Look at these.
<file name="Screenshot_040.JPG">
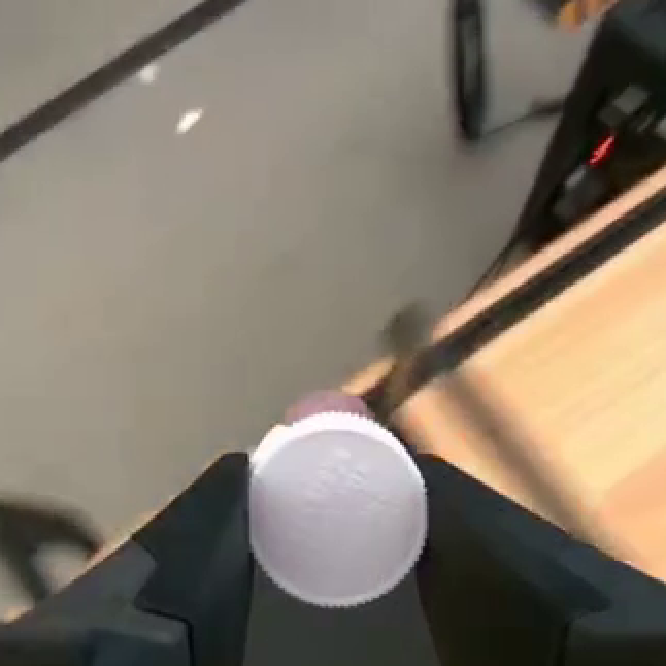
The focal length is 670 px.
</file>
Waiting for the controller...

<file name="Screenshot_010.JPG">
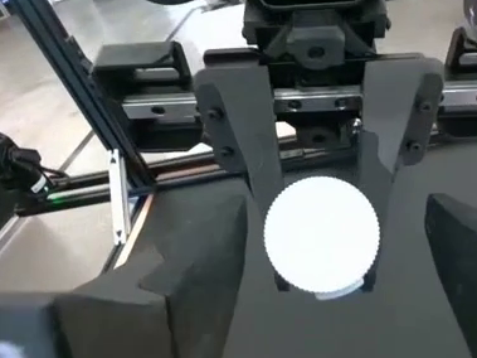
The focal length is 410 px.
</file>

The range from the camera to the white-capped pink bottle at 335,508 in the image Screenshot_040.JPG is 9.2cm.
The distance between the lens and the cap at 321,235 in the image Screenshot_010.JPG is 9.7cm.
